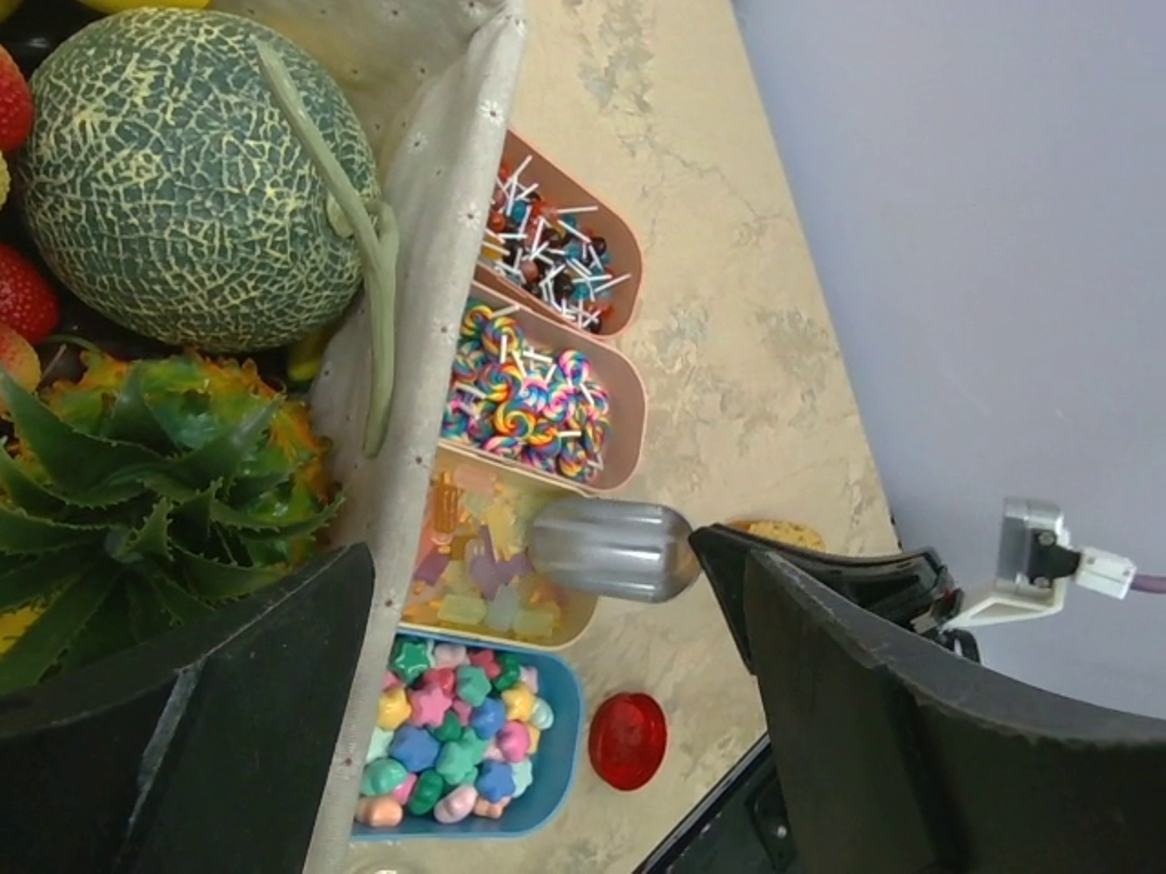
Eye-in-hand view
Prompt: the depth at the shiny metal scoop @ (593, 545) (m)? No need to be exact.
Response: roughly 0.42 metres

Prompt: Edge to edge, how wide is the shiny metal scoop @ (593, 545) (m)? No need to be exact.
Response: roughly 0.06 metres

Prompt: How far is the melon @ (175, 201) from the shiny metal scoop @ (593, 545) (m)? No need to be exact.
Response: roughly 0.27 metres

